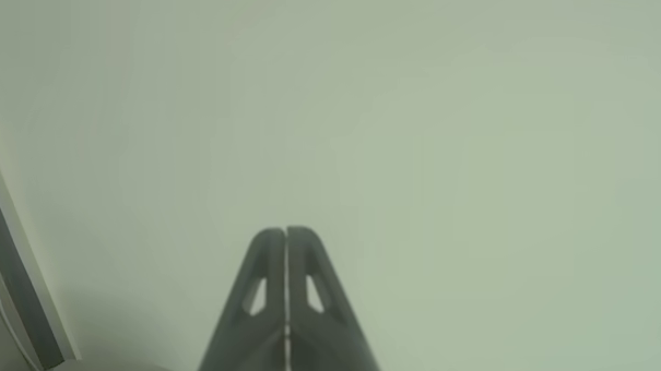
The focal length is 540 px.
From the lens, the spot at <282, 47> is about 64.8 centimeters away.
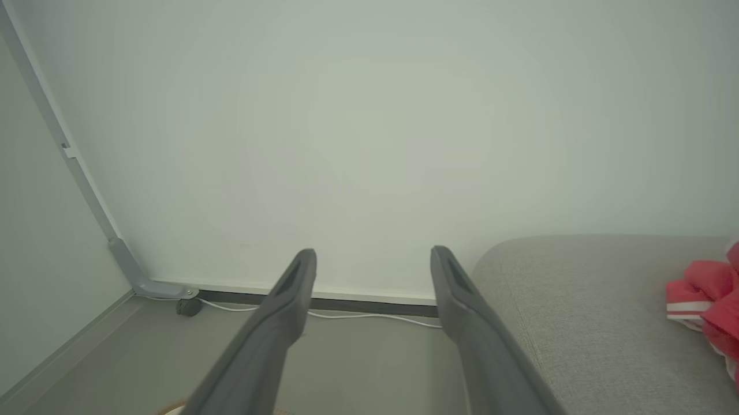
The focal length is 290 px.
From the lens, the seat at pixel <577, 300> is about 32.9 centimeters away.
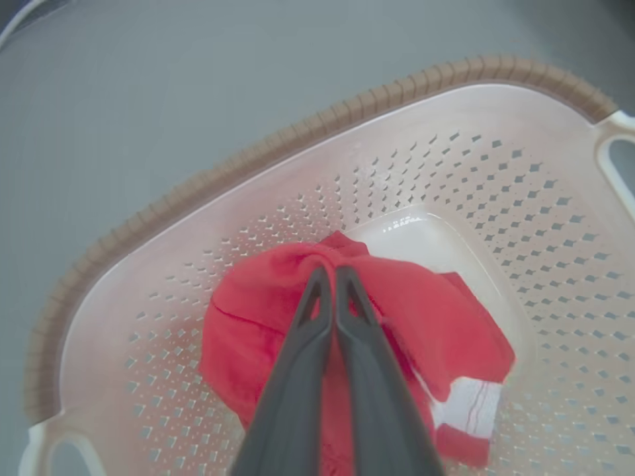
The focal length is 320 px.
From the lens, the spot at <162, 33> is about 37.7 centimeters away.
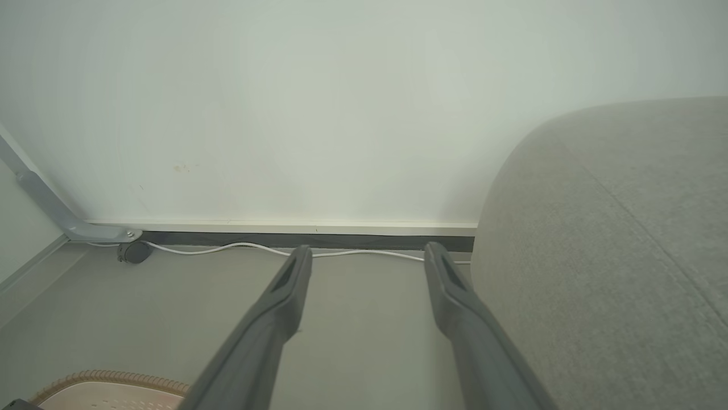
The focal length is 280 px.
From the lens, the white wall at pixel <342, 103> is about 45.9 centimeters away.
